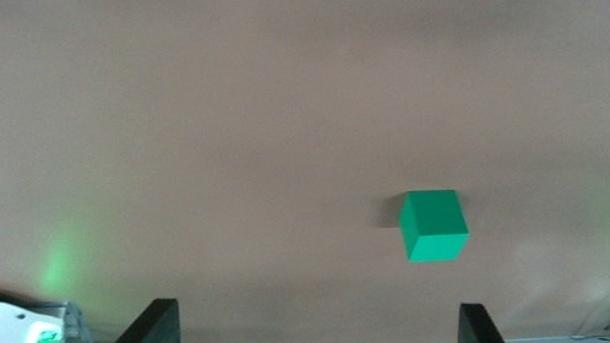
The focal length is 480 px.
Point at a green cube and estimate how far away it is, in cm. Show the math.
Location: (434, 227)
Edge pixels: (431, 190), (436, 260)
Span in pixels = sqrt((436 - 431)^2 + (260 - 190)^2) = 70 px
Real span: about 6.7 cm
Distance from the camera = focal length * real span / span in pixels = 480 * 6.7 / 70 = 45.9 cm
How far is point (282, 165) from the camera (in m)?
0.41
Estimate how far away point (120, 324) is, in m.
0.61
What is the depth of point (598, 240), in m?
0.59
